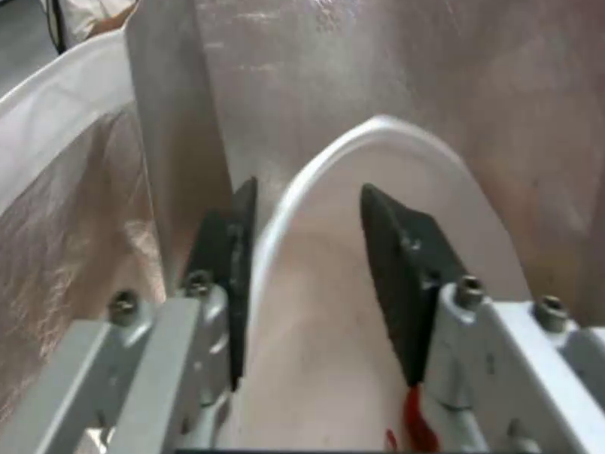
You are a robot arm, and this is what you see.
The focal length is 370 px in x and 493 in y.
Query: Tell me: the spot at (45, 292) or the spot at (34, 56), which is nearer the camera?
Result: The spot at (45, 292) is nearer the lens.
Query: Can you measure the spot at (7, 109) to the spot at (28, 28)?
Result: Approximately 119.0 inches.
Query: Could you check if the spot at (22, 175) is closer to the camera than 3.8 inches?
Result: No.
